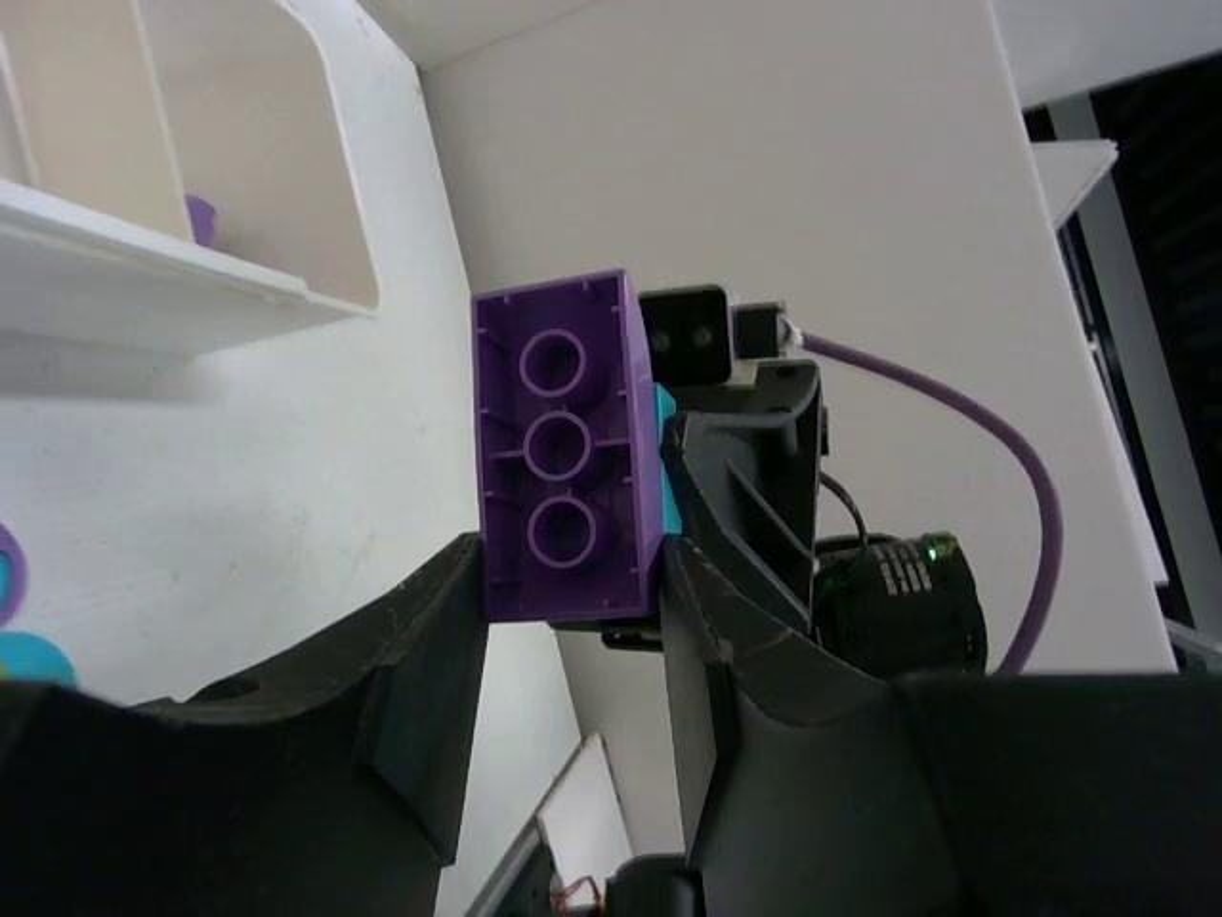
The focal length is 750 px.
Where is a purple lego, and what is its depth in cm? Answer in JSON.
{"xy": [566, 428], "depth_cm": 14.2}
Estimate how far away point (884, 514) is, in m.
0.708
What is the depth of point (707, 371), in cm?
30.8
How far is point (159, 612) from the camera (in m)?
0.294
